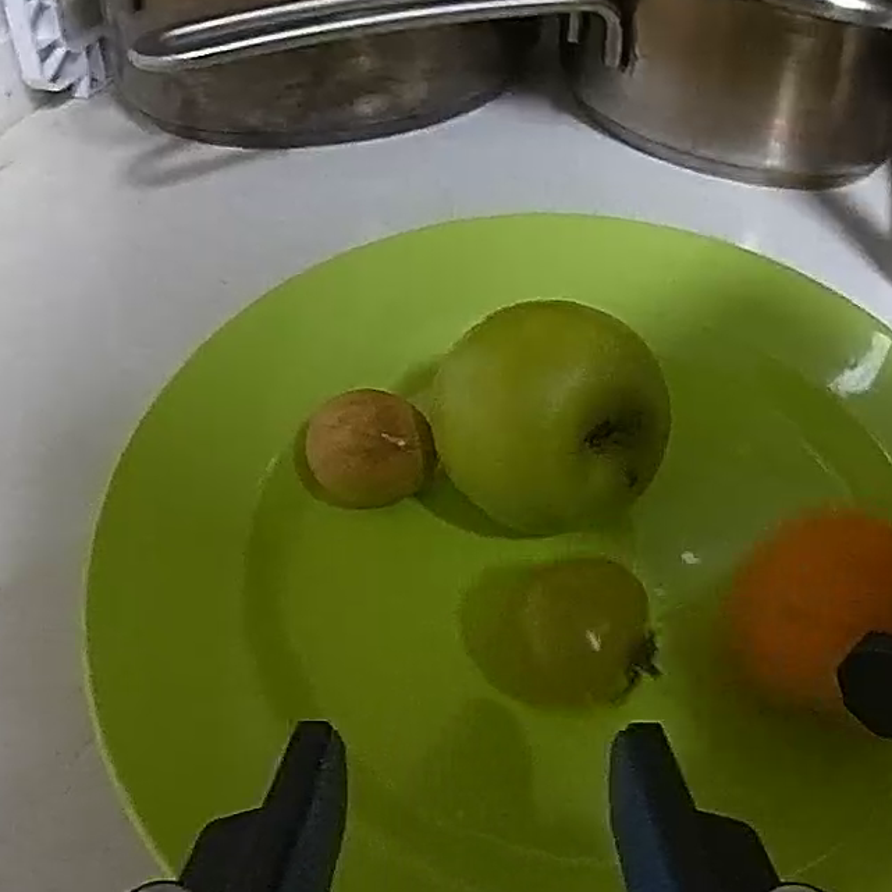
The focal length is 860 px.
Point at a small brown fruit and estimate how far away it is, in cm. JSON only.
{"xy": [366, 448], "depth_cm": 17.8}
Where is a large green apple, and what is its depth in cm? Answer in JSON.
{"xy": [554, 413], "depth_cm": 16.1}
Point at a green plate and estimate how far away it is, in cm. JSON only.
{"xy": [878, 448], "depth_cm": 20.4}
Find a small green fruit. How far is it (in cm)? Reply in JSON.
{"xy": [572, 629], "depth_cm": 15.8}
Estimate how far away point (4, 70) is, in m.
0.310
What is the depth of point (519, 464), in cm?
16.2
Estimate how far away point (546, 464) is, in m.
0.163
